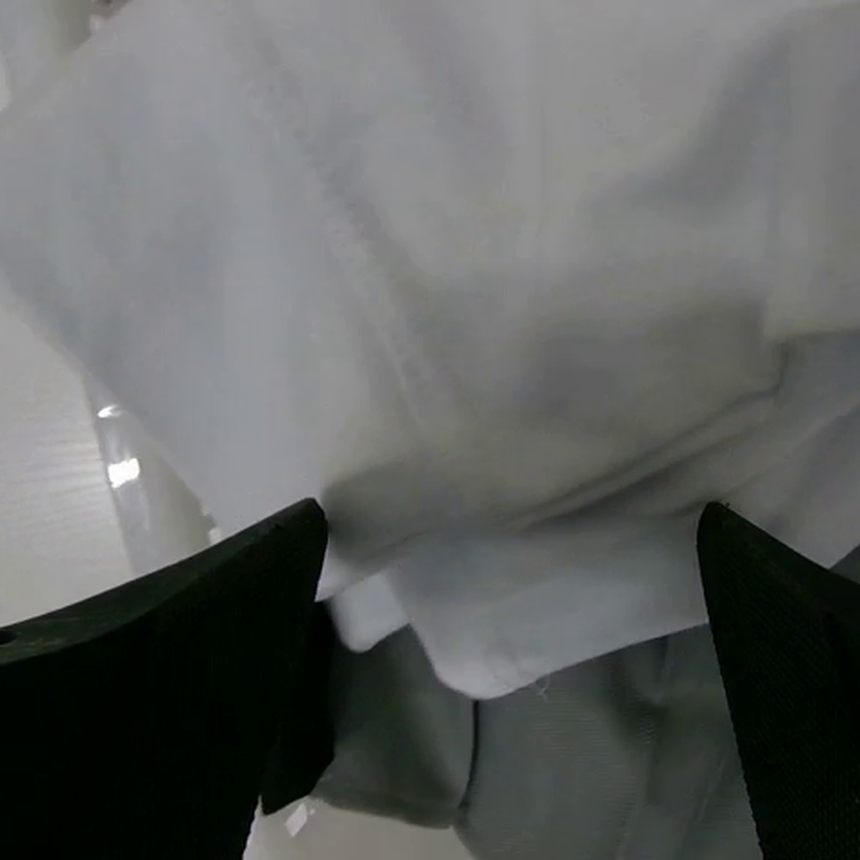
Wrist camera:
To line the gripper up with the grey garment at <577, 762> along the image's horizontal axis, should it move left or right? Right
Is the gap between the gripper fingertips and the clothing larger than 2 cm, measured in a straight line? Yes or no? Yes
